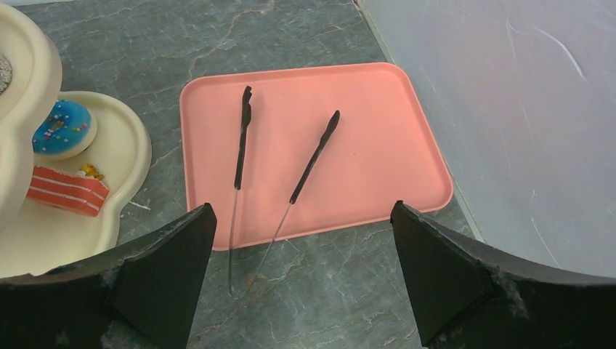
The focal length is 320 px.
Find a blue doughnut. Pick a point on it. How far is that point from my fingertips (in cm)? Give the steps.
Where the fingertips would meet: at (303, 211), depth ≈ 15.0 cm
Blue doughnut: at (60, 134), depth ≈ 32.2 cm
Forward = object depth - fingertip depth = 32.2 - 15.0 = 17.2 cm
Right of the fingertips ≈ -25.3 cm
Down from the fingertips ≈ -6.0 cm
Distance = √(forward² + right² + down²) = √(17.2² + (-25.3)² + (-6.0)²) = 31.2 cm
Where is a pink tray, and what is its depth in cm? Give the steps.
Location: (379, 166)
Opposite edges: (184, 169), (427, 124)
Apparent size = √((427 - 184)² + (169 - 124)²) = 247 px
Physical size ≈ 30.8 cm
Distance from the camera = focal length · physical size / apparent size = 320 · 30.8 / 247 = 39.9 cm
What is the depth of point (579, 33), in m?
0.260
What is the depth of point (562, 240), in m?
0.315
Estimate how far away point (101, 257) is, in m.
0.085
